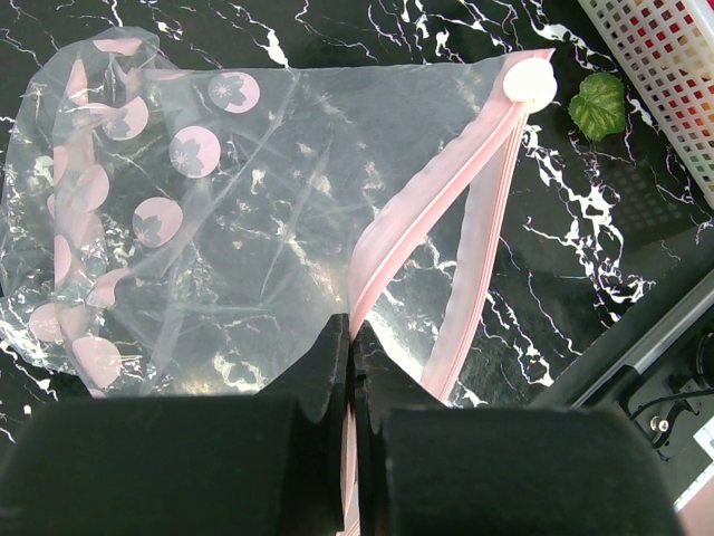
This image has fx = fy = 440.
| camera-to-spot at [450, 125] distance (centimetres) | 36 |
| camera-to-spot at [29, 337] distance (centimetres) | 31 |
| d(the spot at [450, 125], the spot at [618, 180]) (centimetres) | 16 |
